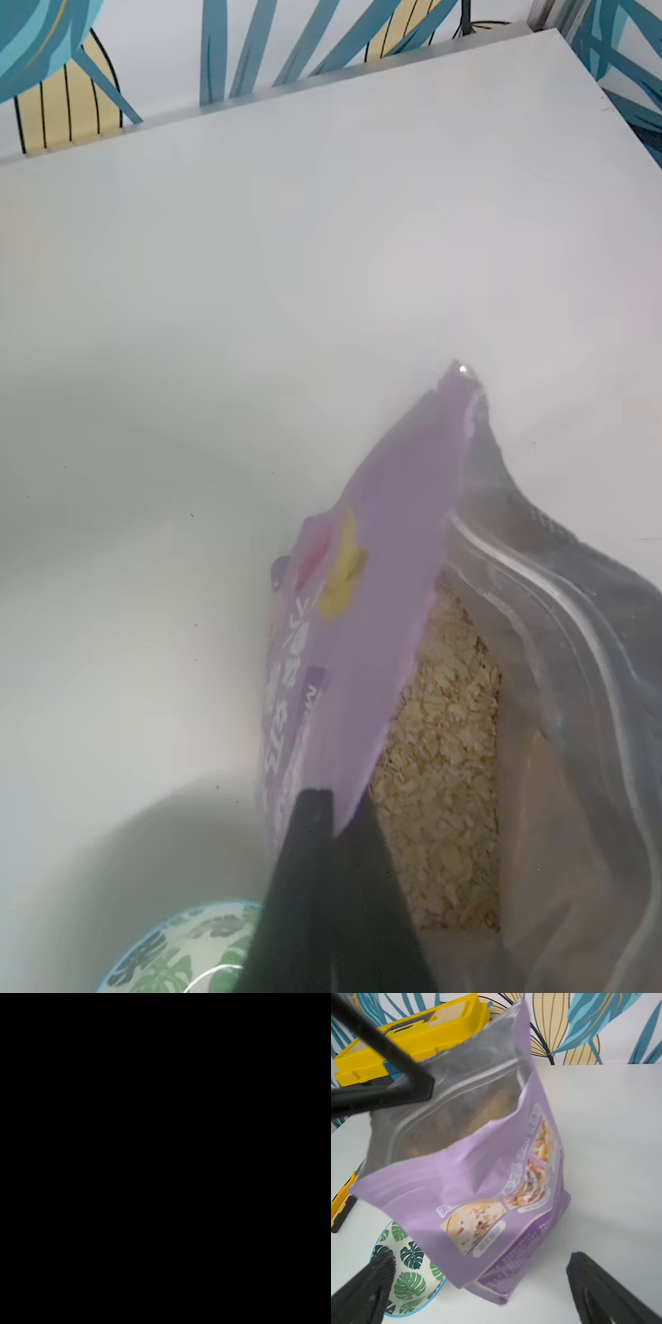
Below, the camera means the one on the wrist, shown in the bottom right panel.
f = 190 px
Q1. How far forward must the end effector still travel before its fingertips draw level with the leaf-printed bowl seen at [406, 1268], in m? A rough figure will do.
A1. 0.11 meters.

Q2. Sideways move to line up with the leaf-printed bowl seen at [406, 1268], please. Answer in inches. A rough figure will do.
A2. 4 inches to the left.

